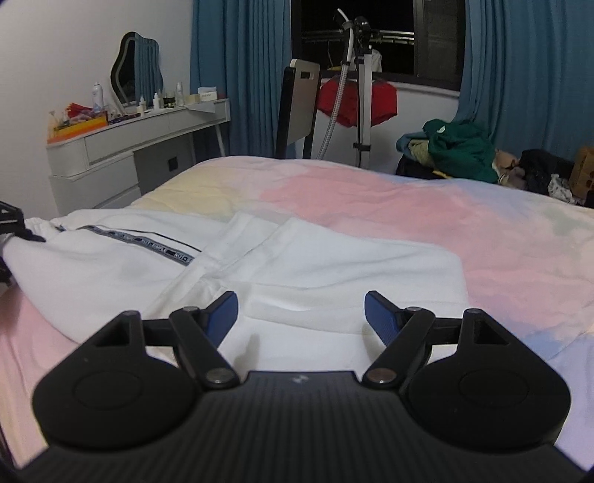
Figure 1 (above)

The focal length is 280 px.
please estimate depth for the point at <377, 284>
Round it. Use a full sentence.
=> The distance between the lens and the point at <377, 284> is 9 inches.
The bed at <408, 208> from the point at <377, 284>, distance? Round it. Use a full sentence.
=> The actual distance between the bed at <408, 208> and the point at <377, 284> is close to 11 inches.
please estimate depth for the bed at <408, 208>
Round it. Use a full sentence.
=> The distance between the lens and the bed at <408, 208> is 18 inches.
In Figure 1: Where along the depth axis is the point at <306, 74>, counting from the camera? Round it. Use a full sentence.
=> As far as I can tell, the point at <306, 74> is 42 inches from the camera.
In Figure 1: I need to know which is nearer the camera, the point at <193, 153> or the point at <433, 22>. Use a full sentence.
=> Between the point at <433, 22> and the point at <193, 153>, the nearer to the camera turns out to be the point at <433, 22>.
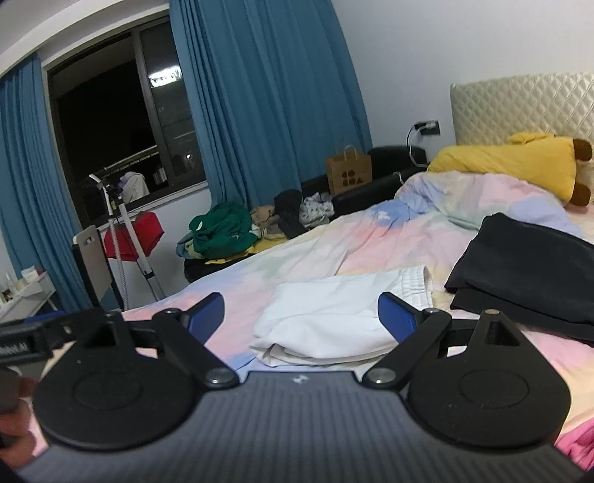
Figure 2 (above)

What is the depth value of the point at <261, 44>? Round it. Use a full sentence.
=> The point at <261, 44> is at a depth of 69 inches.
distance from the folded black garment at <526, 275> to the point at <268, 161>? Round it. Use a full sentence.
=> The segment joining the folded black garment at <526, 275> and the point at <268, 161> has a length of 72 inches.
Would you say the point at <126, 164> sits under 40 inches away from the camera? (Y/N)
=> N.
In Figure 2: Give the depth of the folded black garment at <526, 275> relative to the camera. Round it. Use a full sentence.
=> The distance between the camera and the folded black garment at <526, 275> comes out to 15 inches.
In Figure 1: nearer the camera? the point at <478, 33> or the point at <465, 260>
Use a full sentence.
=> Between the point at <478, 33> and the point at <465, 260>, the one more in the foreground is the point at <465, 260>.
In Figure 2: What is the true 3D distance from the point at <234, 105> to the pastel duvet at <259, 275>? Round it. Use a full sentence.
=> Between the point at <234, 105> and the pastel duvet at <259, 275>, the distance is 60 inches.
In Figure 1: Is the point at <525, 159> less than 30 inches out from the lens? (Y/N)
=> N.
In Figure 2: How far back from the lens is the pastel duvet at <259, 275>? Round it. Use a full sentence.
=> The pastel duvet at <259, 275> lies at roughly 31 inches from the camera.
